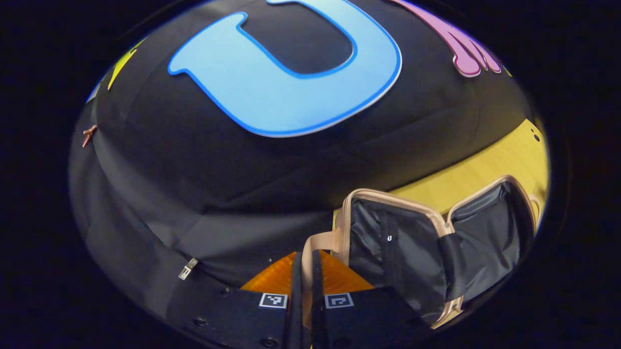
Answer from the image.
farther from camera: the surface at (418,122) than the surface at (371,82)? Yes.
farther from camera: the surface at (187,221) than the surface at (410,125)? Yes.
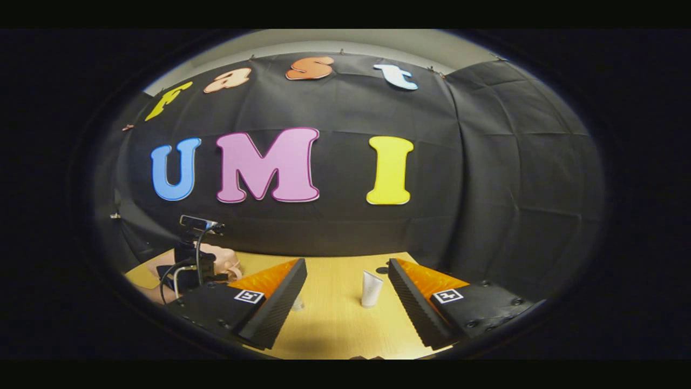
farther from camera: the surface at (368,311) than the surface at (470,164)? No.
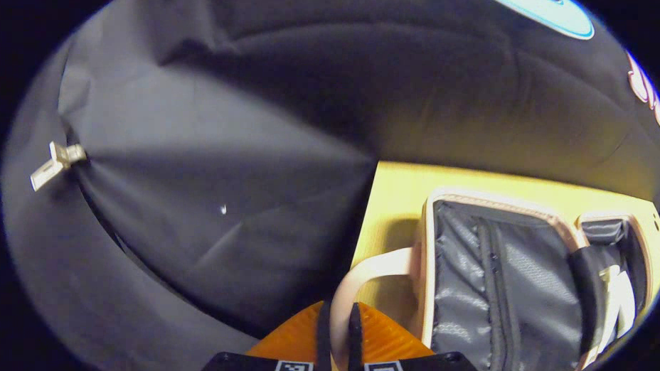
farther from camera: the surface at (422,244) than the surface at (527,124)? No.
